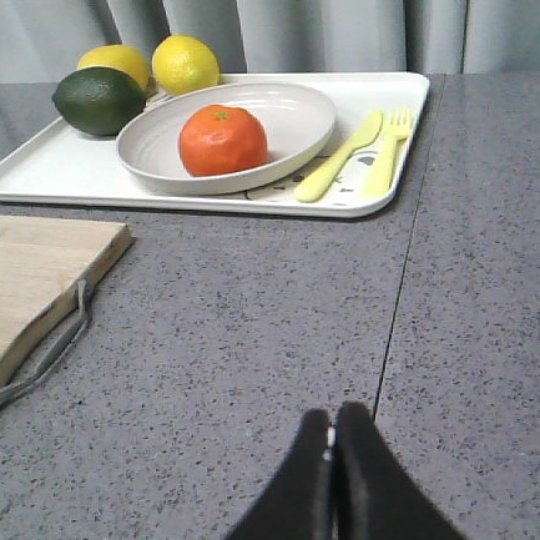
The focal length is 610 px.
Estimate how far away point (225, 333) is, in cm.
38.2
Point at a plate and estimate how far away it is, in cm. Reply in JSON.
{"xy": [294, 112], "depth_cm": 61.9}
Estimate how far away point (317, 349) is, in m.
0.363
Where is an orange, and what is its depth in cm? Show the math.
Position in the image: (223, 137)
Edge pixels: (178, 140), (266, 140)
Apparent size = 266 - 178 = 88 px
Physical size: about 6.9 cm
Depth = focal length * physical size / apparent size = 610 * 6.9 / 88 = 47.8 cm
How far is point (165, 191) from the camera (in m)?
0.512
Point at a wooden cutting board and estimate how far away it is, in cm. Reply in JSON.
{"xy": [9, 271], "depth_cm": 43.3}
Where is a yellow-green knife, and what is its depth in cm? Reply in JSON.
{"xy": [317, 181], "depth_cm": 50.1}
